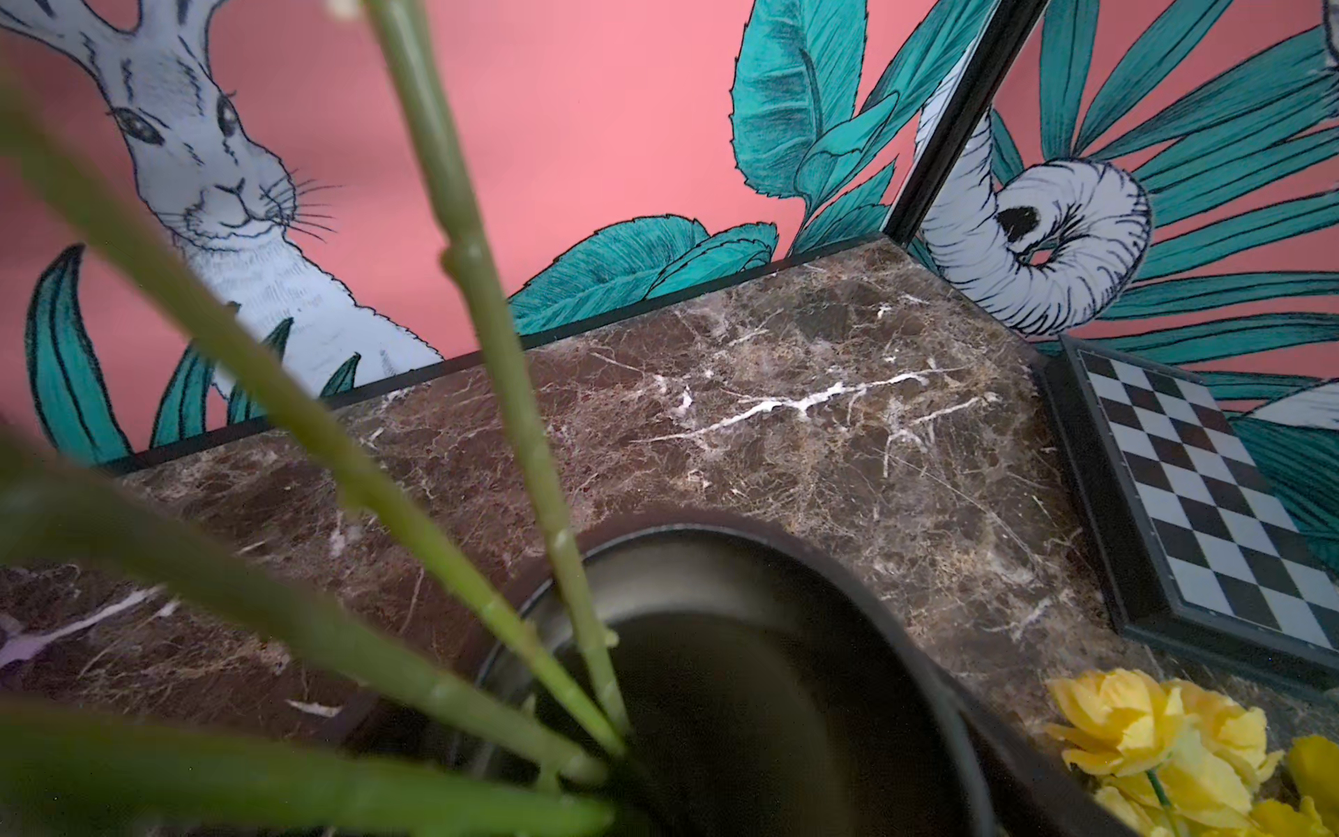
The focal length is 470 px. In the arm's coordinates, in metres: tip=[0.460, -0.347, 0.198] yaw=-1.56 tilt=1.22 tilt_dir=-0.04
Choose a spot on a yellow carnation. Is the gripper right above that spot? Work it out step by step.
Yellow carnation: pixel (1127, 716)
Going straight down, the gripper lands at: (607, 786)
Error right in the picture ≈ 0.233 m
Error up in the picture ≈ 0.020 m
Picture right, in the arm's axes = (cos(yaw), sin(yaw)) = (cos(-1.56), sin(-1.56)) = (0.011, -1.000)
Picture up, in the arm's axes = (-sin(yaw), cos(yaw)) = (1.000, 0.011)
Move = error right · picture right + error up · picture up = 0.233 · (0.011, -1.000) + 0.020 · (1.000, 0.011) = (0.023, -0.233) m
Target = tip + move = (0.460, -0.347) + (0.023, -0.233) = (0.483, -0.580) m
Length of the move = √(0.023² + (-0.233)²) = 0.234 m
Lined up (within 0.02 m)? 0.234 ≥ 0.02, so no
